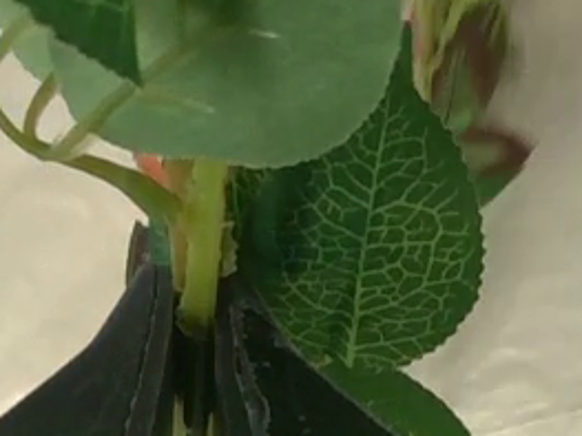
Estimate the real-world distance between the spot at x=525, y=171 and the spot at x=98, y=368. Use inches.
12.0
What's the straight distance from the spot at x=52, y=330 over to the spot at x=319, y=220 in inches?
12.6
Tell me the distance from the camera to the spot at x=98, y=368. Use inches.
3.9
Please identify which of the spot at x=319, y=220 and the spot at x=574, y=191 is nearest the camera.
spot at x=319, y=220
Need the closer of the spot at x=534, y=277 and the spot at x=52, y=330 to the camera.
spot at x=534, y=277
